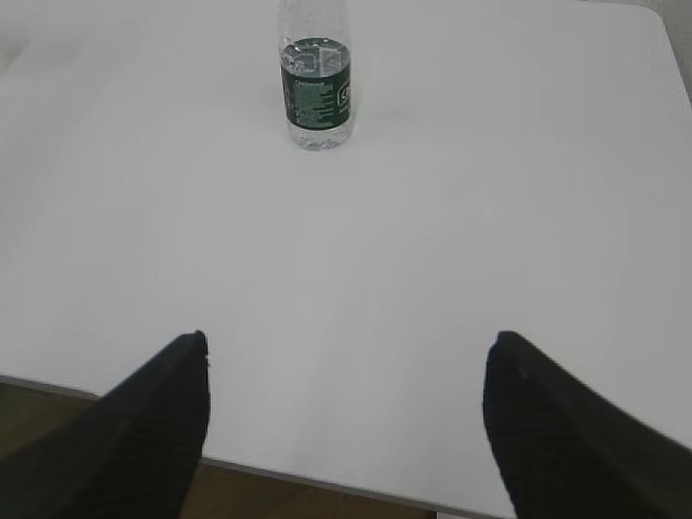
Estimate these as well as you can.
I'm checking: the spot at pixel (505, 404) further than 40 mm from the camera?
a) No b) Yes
b) Yes
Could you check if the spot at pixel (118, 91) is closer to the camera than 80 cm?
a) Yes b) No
a) Yes
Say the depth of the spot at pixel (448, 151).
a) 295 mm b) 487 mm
b) 487 mm
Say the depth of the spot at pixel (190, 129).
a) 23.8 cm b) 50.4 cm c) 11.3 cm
b) 50.4 cm
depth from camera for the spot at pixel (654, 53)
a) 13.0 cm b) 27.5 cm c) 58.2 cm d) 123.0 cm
c) 58.2 cm
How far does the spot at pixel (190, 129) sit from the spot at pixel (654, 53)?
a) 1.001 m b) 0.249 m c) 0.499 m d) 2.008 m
c) 0.499 m
